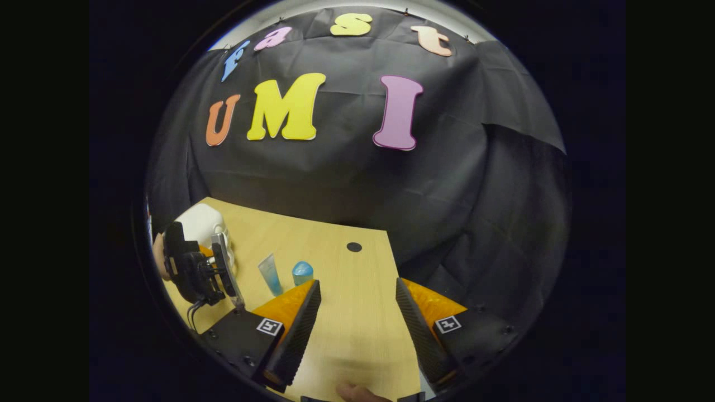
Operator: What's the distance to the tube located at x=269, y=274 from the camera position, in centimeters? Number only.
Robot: 32.7
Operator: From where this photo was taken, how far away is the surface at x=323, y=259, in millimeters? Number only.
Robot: 550
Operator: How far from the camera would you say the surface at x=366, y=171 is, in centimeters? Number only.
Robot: 67.6
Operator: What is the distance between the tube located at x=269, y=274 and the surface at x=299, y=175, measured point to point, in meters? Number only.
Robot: 0.472
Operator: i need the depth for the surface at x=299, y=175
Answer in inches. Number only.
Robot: 26.6
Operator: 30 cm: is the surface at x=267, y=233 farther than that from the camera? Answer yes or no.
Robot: Yes.
